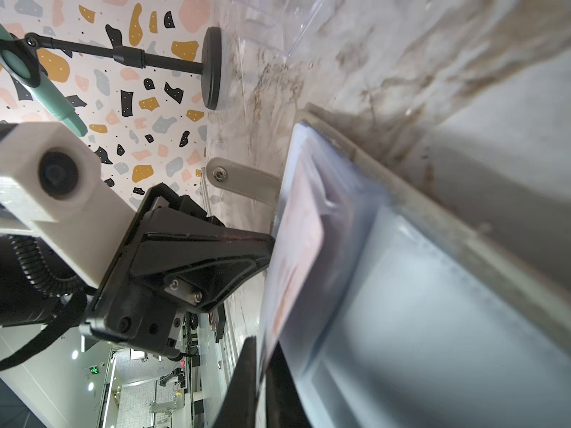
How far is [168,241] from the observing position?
0.13 meters

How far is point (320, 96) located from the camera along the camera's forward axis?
0.12 meters

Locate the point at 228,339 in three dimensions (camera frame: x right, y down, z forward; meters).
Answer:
(-0.078, 0.158, 0.319)

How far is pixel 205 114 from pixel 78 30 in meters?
0.26

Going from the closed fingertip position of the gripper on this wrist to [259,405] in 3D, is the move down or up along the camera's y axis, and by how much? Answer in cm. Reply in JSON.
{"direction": "down", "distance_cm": 3.2}

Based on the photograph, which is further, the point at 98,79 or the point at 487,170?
the point at 98,79

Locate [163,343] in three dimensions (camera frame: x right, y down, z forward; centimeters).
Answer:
(-7.6, 7.5, 14.3)

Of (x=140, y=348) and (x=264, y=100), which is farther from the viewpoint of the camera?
(x=264, y=100)

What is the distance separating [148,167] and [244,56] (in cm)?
46.7

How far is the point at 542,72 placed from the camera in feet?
0.16

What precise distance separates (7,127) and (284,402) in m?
0.14

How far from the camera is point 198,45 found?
0.48 metres

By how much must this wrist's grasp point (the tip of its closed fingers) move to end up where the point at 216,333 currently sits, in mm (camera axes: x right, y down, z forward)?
(-98, 121, 267)

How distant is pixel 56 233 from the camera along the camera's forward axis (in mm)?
102

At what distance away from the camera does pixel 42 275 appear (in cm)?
12.8

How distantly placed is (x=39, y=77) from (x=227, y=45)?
10.94 inches

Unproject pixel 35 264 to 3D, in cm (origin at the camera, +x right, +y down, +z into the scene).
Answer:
(-14.5, 2.8, 12.5)

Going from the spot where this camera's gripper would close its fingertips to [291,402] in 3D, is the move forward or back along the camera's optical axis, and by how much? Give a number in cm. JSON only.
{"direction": "back", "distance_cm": 3.1}

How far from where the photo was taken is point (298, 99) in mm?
135

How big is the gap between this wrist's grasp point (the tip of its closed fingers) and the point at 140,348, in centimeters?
8.7

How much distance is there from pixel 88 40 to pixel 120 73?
0.07m

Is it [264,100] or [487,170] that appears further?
[264,100]

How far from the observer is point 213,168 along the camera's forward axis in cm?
14.9

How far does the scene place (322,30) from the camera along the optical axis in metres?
0.11

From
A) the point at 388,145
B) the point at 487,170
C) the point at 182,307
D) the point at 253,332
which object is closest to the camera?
the point at 487,170

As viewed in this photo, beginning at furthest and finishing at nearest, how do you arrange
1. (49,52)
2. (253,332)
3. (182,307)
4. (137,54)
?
(49,52) > (137,54) > (253,332) > (182,307)

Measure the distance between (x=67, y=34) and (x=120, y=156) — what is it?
22.8 centimetres
